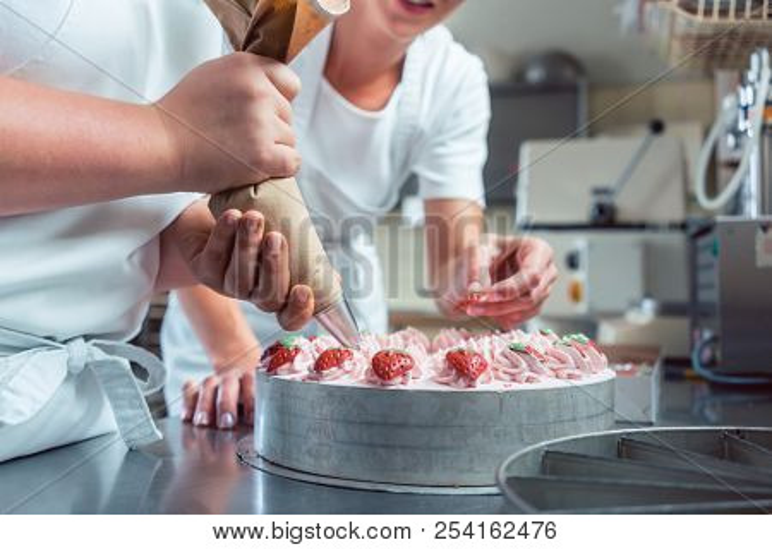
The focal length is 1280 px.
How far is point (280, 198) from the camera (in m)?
0.992
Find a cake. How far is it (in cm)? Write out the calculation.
Position in the image: (426, 404)
Endpoints: (258, 417), (611, 390)
Size in pixels = sqrt((611 - 258)^2 + (417 - 390)^2) = 354 px
True size: about 27.5 cm
Depth = focal length * true size / size in pixels = 1280 * 27.5 / 354 = 99.4 cm
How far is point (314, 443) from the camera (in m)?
1.004
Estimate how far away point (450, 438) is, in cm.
97.0
